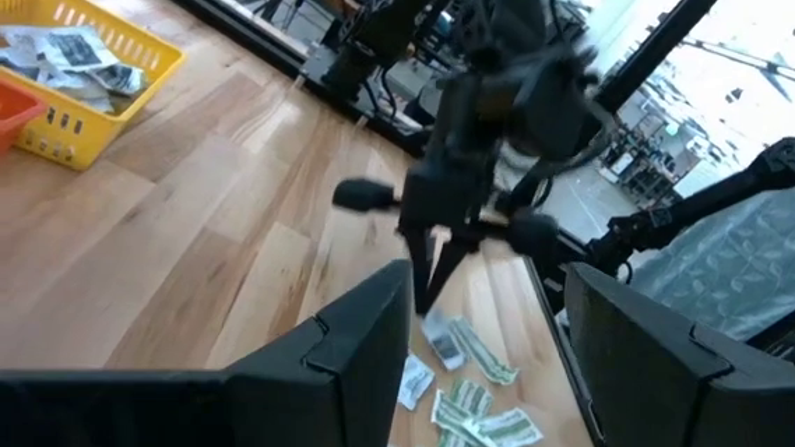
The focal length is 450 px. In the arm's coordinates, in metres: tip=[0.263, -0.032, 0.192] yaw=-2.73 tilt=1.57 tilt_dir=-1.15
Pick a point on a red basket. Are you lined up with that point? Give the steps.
Red basket: at (23, 108)
Spot straight below the gripper: below the picture
Gap right in the picture ≈ -0.217 m
Gap up in the picture ≈ 0.158 m
Picture right, in the arm's axes = (cos(yaw), sin(yaw)) = (cos(-2.73), sin(-2.73)) = (-0.916, -0.400)
Picture up, in the arm's axes = (-sin(yaw), cos(yaw)) = (0.400, -0.916)
Move = gap right × picture right + gap up × picture up = -0.217 × (-0.916, -0.400) + 0.158 × (0.400, -0.916) = (0.262, -0.058) m
New position = tip + move = (0.263, -0.032) + (0.262, -0.058) = (0.525, -0.090) m
Length of the move = √(0.262² + (-0.058)²) = 0.268 m
Lined up (within 0.02 m)? 0.268 ≥ 0.02, so no
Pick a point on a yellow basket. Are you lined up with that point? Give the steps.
Yellow basket: at (70, 134)
Spot straight below the gripper: below the picture
Gap right in the picture ≈ -0.208 m
Gap up in the picture ≈ 0.188 m
Picture right, in the arm's axes = (cos(yaw), sin(yaw)) = (cos(-2.73), sin(-2.73)) = (-0.916, -0.400)
Picture up, in the arm's axes = (-sin(yaw), cos(yaw)) = (0.400, -0.916)
Move = gap right × picture right + gap up × picture up = -0.208 × (-0.916, -0.400) + 0.188 × (0.400, -0.916) = (0.266, -0.089) m
New position = tip + move = (0.263, -0.032) + (0.266, -0.089) = (0.529, -0.121) m
Length of the move = √(0.266² + (-0.089)²) = 0.280 m
Lined up (within 0.02 m)? 0.280 ≥ 0.02, so no
